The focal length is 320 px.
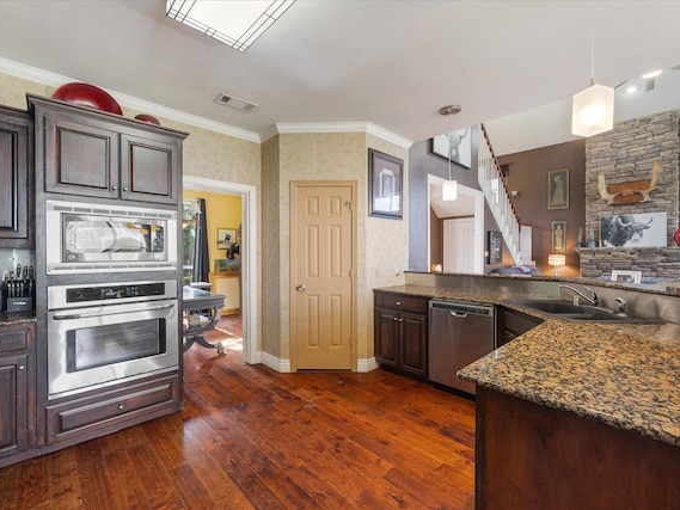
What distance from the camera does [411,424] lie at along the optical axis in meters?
2.37

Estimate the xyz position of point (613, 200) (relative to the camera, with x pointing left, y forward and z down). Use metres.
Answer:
(-6.00, 6.81, -1.20)

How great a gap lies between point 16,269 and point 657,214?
959 centimetres

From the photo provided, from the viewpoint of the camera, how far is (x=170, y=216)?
2498mm

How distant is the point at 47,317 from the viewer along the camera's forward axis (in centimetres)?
204

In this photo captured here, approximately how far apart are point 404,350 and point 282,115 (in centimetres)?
267

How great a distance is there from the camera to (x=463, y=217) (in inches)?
276

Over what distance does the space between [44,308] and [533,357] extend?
2.72 meters

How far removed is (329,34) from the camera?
2.01m

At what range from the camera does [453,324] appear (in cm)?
283

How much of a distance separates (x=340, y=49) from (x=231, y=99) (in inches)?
47.6

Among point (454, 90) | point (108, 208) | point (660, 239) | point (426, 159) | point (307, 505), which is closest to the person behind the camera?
point (307, 505)

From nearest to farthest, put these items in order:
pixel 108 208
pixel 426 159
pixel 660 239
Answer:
pixel 108 208
pixel 426 159
pixel 660 239

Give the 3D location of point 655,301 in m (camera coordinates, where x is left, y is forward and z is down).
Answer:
(-1.84, 1.81, 0.27)

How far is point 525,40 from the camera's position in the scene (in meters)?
2.03

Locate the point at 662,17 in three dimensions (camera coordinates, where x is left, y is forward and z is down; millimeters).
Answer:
(-1886, 1810, -1388)

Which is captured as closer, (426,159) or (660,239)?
(426,159)

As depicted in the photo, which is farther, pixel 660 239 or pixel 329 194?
pixel 660 239

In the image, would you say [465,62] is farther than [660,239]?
No

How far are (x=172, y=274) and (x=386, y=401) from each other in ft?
6.77

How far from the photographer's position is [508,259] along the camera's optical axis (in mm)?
6684

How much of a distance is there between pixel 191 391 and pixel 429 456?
2170 mm

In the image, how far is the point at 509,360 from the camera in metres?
1.14
